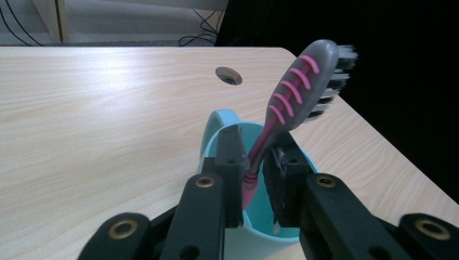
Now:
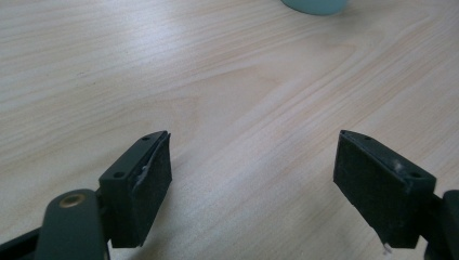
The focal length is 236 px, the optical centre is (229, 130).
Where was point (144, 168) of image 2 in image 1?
on the gripper
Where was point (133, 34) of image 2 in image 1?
out of view
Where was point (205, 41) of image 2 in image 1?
out of view
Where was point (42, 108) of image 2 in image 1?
out of view
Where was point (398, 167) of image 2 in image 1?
on the gripper
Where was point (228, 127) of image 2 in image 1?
out of view
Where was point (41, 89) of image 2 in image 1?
out of view
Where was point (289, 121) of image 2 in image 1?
out of view
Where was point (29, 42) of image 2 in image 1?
out of view
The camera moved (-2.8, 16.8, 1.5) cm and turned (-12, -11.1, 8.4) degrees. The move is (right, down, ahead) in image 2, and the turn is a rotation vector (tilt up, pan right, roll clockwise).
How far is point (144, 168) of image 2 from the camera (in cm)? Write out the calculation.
Match in image 1: it moves with the camera, so can't triangulate
Estimated depth ≈ 7.3 cm
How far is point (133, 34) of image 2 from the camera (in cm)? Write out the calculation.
Match in image 1: out of view, so can't triangulate
Estimated depth ≈ 15.5 cm
